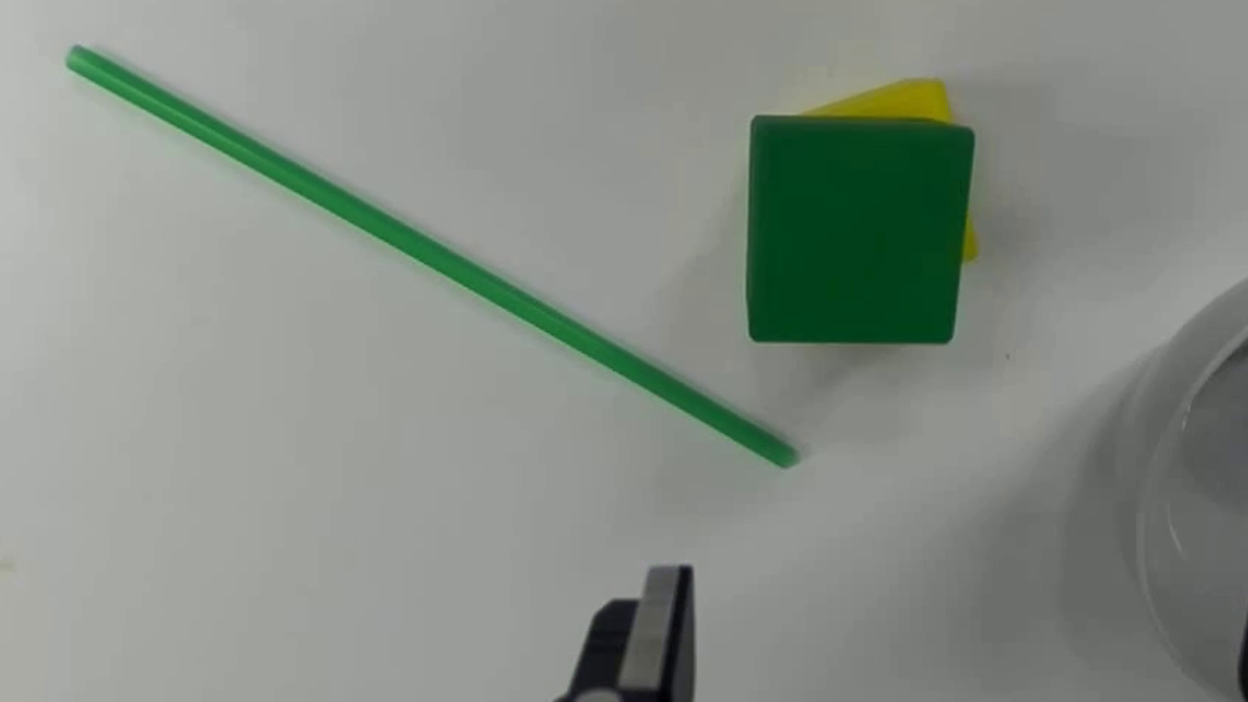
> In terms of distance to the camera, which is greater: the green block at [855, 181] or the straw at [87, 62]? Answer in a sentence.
Checking the green block at [855, 181] against the straw at [87, 62], the farther from the camera turns out to be the straw.
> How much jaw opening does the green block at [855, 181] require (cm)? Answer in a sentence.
The width of the green block at [855, 181] is 5.2cm.
